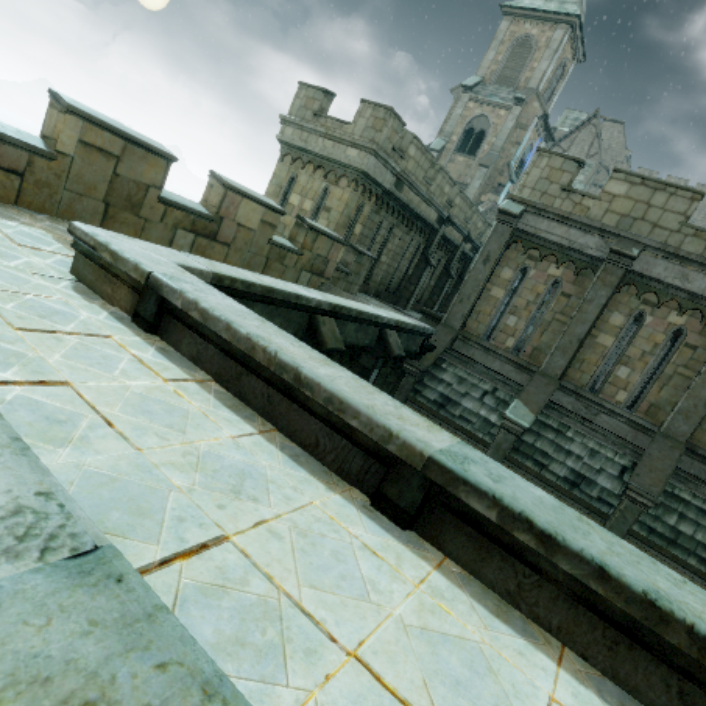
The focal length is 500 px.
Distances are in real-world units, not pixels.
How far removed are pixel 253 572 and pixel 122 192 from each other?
8.66 m

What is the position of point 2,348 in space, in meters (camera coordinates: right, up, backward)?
(-2.41, 0.03, -3.18)

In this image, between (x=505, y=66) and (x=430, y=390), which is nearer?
(x=430, y=390)

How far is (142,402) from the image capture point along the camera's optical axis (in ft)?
11.3

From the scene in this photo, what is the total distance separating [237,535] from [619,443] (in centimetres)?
1393

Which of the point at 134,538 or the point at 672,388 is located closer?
the point at 134,538

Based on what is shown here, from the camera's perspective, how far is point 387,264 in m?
21.8

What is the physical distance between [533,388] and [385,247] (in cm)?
911

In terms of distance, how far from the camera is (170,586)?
2055mm

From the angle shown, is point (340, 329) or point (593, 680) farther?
point (340, 329)

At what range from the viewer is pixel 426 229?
913 inches

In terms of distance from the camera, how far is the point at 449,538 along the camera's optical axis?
11.5ft

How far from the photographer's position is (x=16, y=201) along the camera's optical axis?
24.8 ft

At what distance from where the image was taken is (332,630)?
2.29 metres

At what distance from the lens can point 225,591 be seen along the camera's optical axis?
2190mm

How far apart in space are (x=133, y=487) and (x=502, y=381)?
14163 millimetres

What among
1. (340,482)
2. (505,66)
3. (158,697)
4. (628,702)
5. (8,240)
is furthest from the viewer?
(505,66)

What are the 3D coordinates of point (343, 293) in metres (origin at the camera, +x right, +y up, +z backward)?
(-0.36, 1.83, -15.69)

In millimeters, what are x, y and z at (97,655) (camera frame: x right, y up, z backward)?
(-561, -664, -1022)

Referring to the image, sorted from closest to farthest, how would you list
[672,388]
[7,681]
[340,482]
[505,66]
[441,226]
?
[7,681] → [340,482] → [672,388] → [441,226] → [505,66]

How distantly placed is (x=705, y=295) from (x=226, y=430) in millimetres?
13817

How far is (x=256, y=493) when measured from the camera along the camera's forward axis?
10.1ft

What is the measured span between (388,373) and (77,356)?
11438 millimetres
